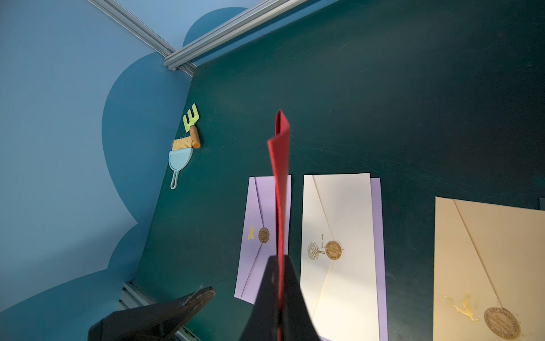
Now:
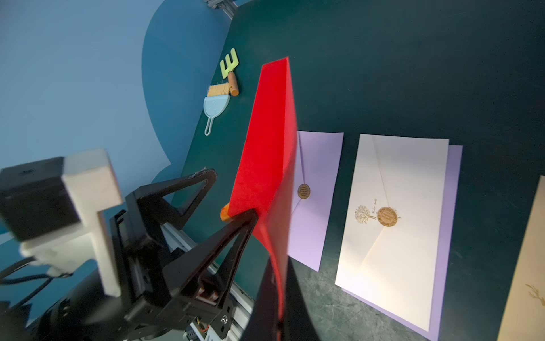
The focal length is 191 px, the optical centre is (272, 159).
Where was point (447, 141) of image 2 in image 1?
[368, 174]
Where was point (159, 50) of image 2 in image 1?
[120, 115]
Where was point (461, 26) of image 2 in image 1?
[365, 80]
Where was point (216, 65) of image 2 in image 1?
[179, 120]
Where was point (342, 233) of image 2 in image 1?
[299, 272]
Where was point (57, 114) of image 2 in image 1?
[5, 194]
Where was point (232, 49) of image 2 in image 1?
[193, 105]
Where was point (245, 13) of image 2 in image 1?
[204, 72]
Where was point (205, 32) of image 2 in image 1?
[167, 93]
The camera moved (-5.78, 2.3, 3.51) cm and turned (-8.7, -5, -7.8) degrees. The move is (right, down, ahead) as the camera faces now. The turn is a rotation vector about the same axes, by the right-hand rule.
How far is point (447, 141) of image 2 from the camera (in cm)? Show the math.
Same point in image 1: (368, 174)
Lens distortion: small
Corrected for the turn = (368, 174) rotated by (8.7, 5, 7.8) degrees = (388, 160)
Parallax in x = 388 - 447 = -59 px
Pixels from centre = 388 - 272 = 116 px
Depth = (focal length * move right - pixels from centre * move ahead) / parallax = (191 * (-5.78) - 116 * 3.51) / (-59) = (-1103.98 - 407.16) / (-59) = -1511.14 / (-59) = 25.6 cm
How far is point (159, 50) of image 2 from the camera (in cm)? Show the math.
Same point in image 1: (120, 115)
Lens distortion: small, but non-square pixels can throw off triangulation
Estimated depth ≈ 55.1 cm
